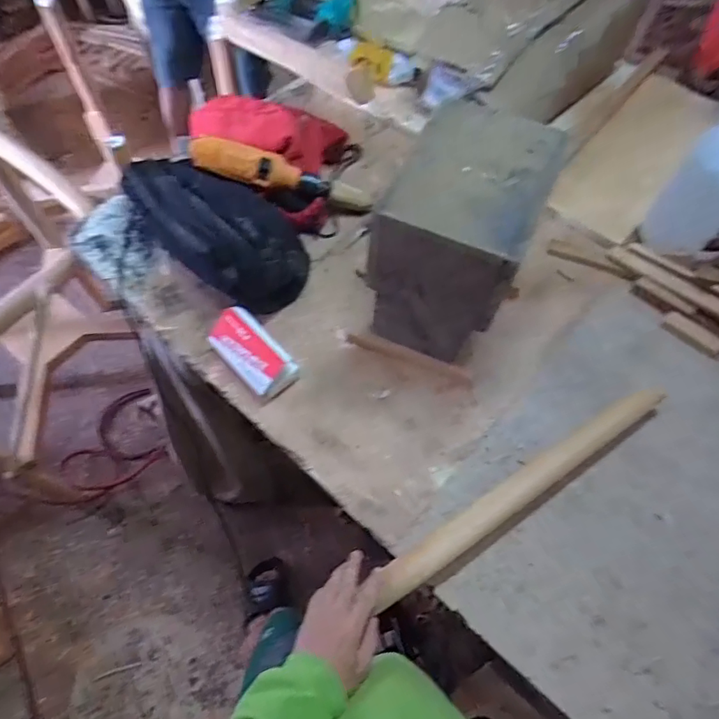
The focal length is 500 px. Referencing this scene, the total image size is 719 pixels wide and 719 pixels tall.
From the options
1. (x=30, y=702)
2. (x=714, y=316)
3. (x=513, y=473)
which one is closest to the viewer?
(x=513, y=473)

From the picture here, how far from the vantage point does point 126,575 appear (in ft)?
4.210

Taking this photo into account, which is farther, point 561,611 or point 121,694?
point 121,694

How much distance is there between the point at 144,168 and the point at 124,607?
1090mm

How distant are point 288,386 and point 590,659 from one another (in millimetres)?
517

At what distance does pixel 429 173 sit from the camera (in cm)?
59.2

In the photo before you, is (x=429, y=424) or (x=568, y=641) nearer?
(x=568, y=641)

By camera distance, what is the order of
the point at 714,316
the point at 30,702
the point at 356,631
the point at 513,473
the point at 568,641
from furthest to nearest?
the point at 30,702, the point at 714,316, the point at 513,473, the point at 568,641, the point at 356,631

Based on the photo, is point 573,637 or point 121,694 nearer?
point 573,637

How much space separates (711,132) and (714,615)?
2.582 ft

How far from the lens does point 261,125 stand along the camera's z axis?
0.908 m

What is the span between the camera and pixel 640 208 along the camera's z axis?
39.52 inches

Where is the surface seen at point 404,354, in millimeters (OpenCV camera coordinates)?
(67, -7, 759)

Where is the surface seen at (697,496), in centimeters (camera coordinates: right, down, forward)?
(46.7, 19.0, 70.6)

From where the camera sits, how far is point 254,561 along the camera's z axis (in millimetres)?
1348

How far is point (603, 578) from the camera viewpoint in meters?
0.634

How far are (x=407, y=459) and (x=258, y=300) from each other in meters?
0.326

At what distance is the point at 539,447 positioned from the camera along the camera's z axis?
72.1 cm

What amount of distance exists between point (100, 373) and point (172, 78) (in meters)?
0.987

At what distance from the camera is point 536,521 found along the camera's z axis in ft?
2.182

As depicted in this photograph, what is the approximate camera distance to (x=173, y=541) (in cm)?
135.4

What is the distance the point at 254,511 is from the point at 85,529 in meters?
0.502

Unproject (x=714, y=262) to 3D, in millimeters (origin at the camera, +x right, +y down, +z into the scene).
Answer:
(559, -152, 819)
